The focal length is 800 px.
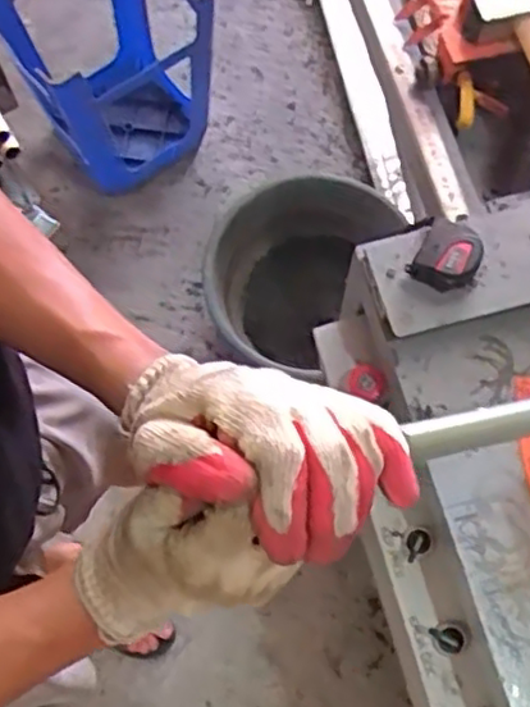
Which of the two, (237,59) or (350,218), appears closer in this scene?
(350,218)

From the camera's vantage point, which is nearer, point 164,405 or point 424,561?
point 164,405

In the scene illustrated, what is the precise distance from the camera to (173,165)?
5.446 feet

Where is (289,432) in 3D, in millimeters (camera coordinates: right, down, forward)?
(11, 35, 358)

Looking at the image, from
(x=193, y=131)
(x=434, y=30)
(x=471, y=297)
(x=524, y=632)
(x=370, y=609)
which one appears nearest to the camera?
(x=524, y=632)

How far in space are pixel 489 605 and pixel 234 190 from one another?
108.7cm

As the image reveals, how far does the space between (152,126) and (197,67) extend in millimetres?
219

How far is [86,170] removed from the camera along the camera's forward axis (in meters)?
1.65

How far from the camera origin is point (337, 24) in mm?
1747

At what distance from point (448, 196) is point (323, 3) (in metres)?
1.00

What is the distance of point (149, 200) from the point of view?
1658mm

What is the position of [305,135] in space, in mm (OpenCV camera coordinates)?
(85, -461, 1683)

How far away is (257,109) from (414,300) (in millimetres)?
1035

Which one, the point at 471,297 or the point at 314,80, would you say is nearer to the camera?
the point at 471,297

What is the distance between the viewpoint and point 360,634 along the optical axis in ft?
4.52

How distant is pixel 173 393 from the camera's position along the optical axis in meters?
0.39

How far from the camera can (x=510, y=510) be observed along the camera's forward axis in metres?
0.76

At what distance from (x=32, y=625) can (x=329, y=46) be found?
161.3cm

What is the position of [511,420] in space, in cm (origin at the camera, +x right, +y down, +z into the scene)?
(13.7, 3.7, 44.2)

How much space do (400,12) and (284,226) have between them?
57.4 centimetres

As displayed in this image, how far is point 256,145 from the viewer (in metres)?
1.68

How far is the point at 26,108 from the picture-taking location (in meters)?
1.65

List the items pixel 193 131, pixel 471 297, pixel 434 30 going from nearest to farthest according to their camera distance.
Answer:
pixel 471 297 < pixel 434 30 < pixel 193 131
